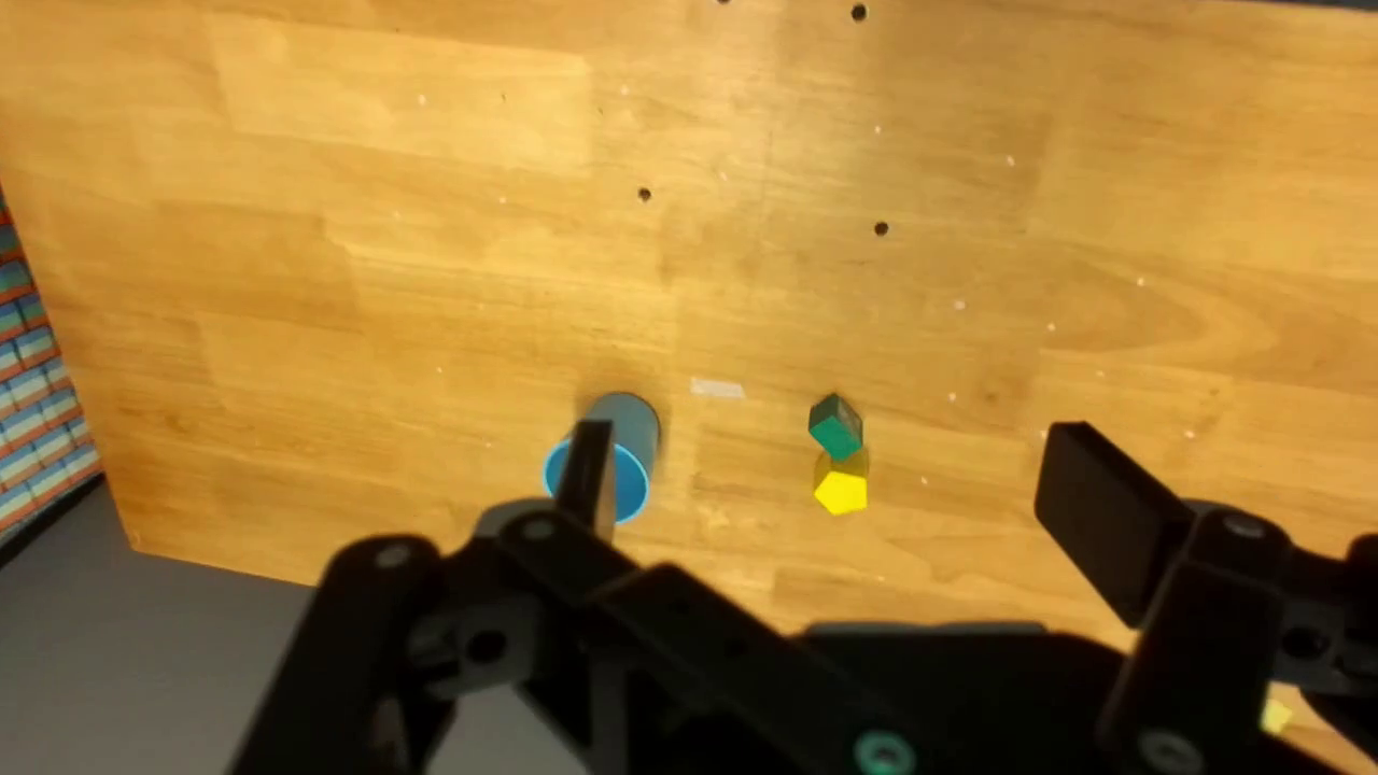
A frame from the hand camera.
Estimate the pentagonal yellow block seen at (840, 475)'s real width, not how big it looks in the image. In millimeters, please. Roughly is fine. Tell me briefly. About 37 mm.
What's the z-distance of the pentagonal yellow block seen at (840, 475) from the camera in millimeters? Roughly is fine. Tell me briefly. It's roughly 565 mm from the lens.
